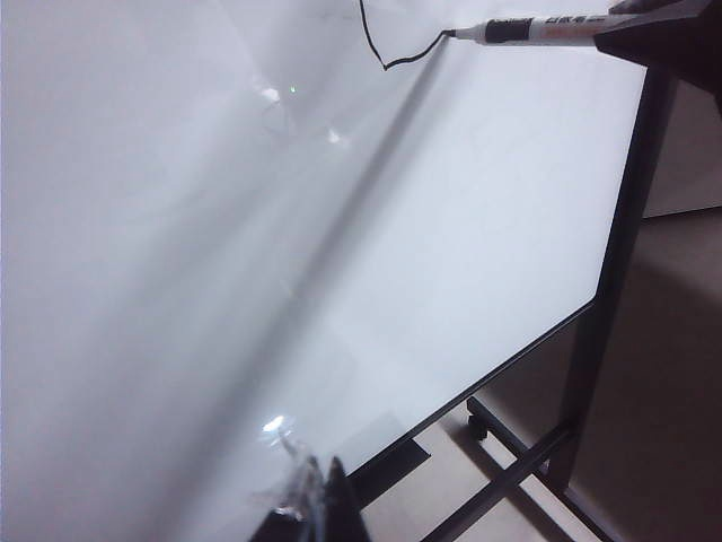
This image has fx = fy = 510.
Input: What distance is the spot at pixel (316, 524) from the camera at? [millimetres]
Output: Approx. 88 millimetres.
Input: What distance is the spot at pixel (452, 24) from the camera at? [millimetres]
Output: Approx. 320 millimetres.
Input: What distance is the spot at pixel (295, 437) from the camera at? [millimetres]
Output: Approx. 450 millimetres.
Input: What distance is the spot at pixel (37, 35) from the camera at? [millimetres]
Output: Approx. 206 millimetres.
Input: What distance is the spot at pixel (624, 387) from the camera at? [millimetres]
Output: Approx. 1306 millimetres.
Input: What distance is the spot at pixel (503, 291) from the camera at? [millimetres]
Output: Approx. 526 millimetres.
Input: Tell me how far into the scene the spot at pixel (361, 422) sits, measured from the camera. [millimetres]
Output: Approx. 500 millimetres.
